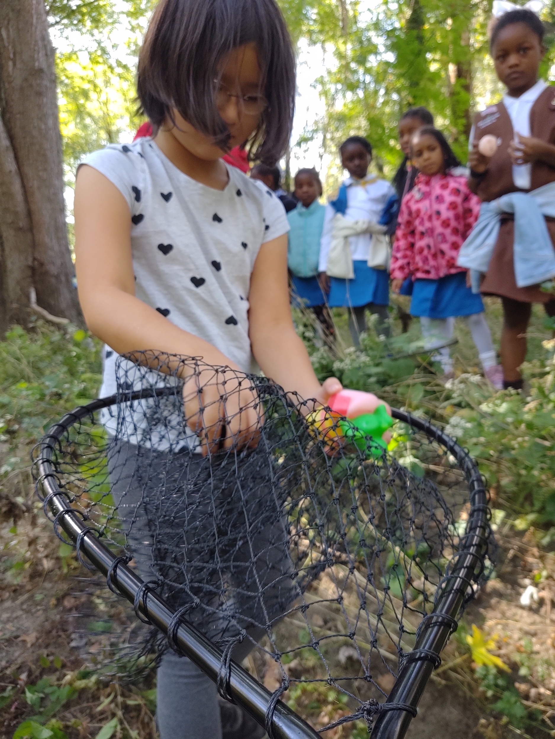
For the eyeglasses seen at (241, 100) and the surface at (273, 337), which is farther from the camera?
The surface at (273, 337) lies farther out.
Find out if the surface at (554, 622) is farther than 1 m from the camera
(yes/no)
Yes
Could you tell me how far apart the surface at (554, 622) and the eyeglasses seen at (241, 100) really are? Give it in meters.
Around 1.396 m.
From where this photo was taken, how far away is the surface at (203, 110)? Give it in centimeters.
About 118.8 cm.
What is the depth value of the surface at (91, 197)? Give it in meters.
1.223 m, roughly.
